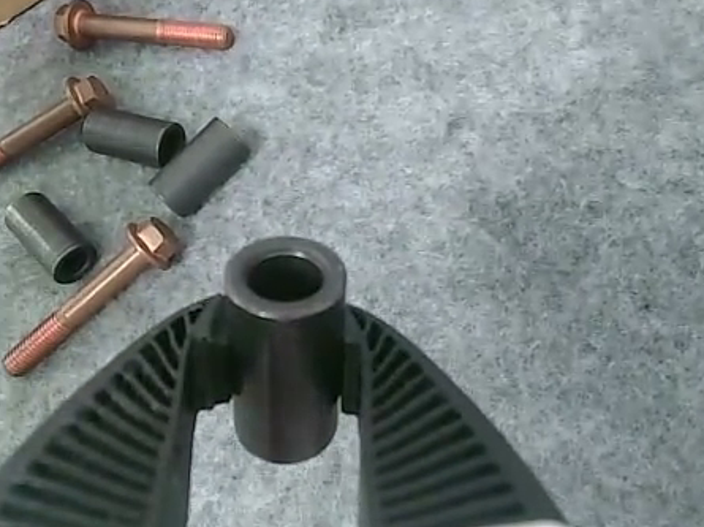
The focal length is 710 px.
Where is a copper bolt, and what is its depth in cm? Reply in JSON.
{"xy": [154, 247], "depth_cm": 24.3}
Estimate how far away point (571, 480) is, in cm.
19.6
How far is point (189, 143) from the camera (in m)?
0.253
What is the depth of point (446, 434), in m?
0.096
